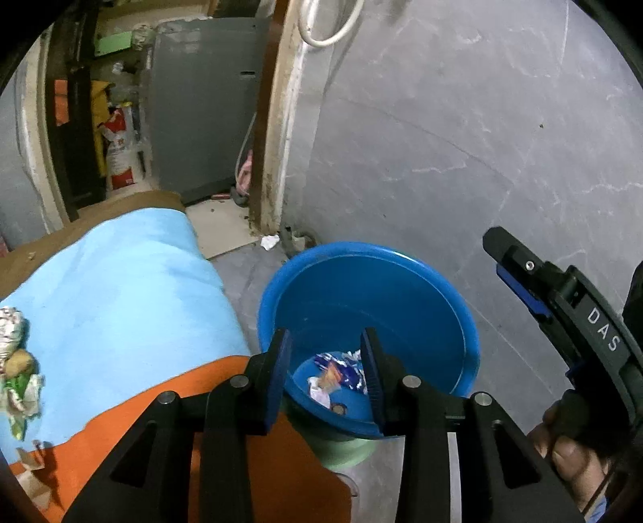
Q1. So how far away from us is the gap we see crumpled wrappers @ (336,376) in this picture? A rough figure will do.
A1. 461 mm.

Q2. how far away is the gap we see crumpled wrappers @ (336,376) from the doorframe @ (277,133)
A rough figure will do.
A2. 699 mm.

Q3. Range to the doorframe @ (277,133)? A rough figure will do.
A3. 680 mm.

Q4. Are the camera and the blue basin @ (426,314) separated by more than 500 mm?
A4. Nope.

Q5. How far away does the white scrap @ (270,241) sit from the point where this was shot? A rough figure will do.
A5. 925 mm.

Q6. The surface at (397,125) is how far from the camera? A rough figure will do.
A6. 508 mm.

Q7. What is the depth value of the surface at (506,157)? A rough figure will do.
A7. 346 mm.

